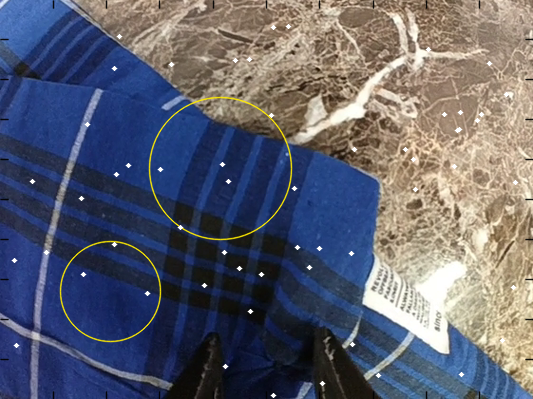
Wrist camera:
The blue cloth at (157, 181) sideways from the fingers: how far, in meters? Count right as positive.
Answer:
-0.037
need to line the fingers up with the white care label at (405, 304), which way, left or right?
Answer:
right
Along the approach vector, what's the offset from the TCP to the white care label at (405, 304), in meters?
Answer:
0.016
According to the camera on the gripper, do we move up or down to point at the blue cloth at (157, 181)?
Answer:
up
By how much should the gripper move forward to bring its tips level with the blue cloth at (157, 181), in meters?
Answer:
0.030
